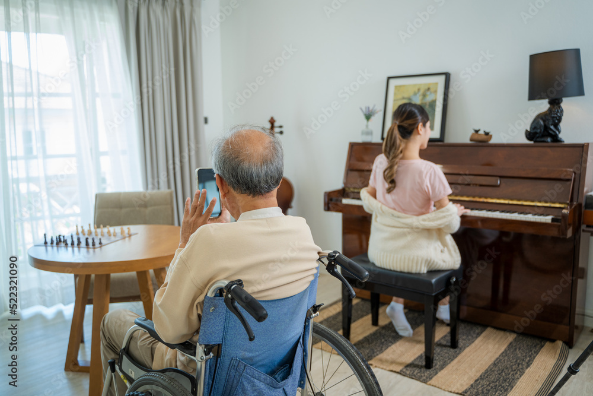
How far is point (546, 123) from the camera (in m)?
2.50
